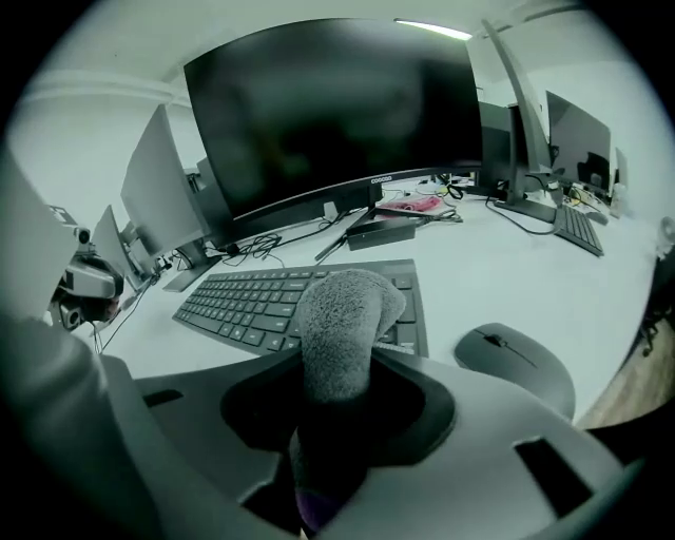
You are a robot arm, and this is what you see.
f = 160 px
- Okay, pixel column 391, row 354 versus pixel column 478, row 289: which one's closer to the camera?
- Pixel column 391, row 354.
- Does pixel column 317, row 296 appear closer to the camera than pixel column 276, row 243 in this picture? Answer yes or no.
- Yes.
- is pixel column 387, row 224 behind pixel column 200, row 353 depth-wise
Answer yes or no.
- Yes.
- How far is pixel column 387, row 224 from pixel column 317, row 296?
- ~24.6 cm.
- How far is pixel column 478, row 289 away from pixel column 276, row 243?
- ~44.5 cm.
